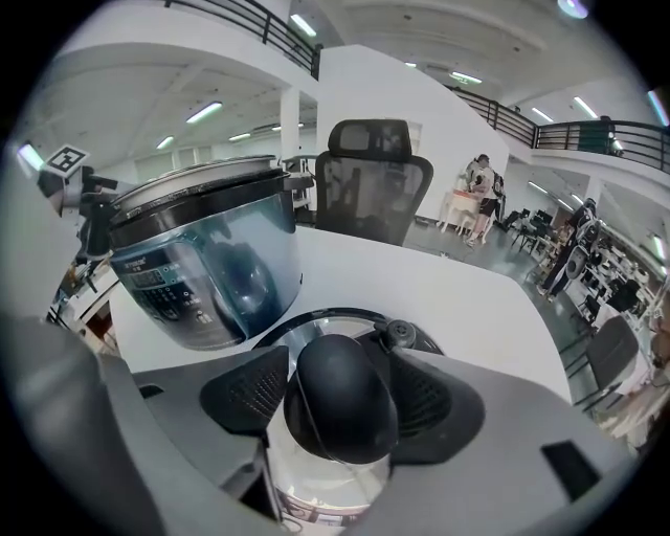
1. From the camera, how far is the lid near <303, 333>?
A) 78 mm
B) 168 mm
B
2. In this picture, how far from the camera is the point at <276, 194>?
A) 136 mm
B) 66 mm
A
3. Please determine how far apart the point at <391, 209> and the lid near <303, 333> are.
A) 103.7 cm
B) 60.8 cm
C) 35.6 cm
B
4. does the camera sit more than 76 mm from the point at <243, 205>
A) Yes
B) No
A
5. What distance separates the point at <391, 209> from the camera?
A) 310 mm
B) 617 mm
B
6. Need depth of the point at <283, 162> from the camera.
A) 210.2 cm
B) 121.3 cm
A
